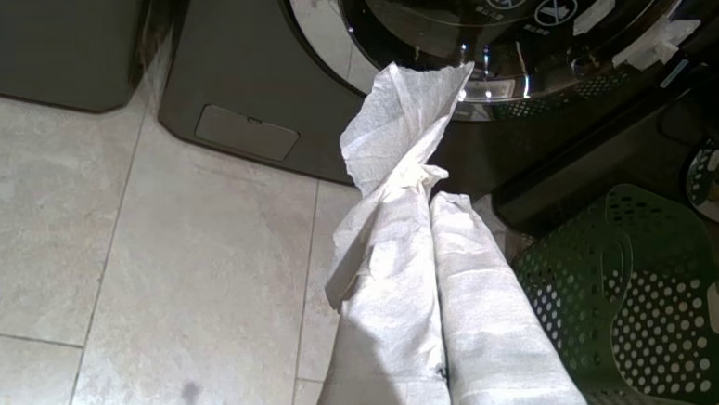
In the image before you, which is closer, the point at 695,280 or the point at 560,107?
the point at 560,107

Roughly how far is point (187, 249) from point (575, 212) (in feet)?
2.58

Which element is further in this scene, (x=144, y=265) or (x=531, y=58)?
(x=144, y=265)

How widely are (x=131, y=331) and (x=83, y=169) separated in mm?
293

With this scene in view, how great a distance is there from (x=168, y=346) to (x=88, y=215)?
25.9 cm

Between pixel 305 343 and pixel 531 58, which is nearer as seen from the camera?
pixel 531 58

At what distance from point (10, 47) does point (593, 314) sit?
1014 mm

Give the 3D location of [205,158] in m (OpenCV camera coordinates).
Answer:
(-0.287, -0.081, 1.155)

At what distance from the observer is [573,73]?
0.92 meters

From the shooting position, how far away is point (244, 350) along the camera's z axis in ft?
3.43

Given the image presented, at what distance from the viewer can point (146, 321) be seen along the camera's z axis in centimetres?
100.0

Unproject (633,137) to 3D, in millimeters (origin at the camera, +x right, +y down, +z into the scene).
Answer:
(477, -113, 1050)

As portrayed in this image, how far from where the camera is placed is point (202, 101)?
102.1 cm

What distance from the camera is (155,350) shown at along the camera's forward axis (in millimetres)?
990

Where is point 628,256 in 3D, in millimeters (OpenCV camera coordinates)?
(586, 119, 1299)

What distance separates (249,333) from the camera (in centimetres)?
106.0

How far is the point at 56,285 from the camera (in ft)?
3.17

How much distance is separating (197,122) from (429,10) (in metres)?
0.47

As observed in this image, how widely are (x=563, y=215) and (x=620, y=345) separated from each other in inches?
11.88

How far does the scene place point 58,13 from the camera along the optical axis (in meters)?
0.85

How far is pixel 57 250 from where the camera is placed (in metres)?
0.99
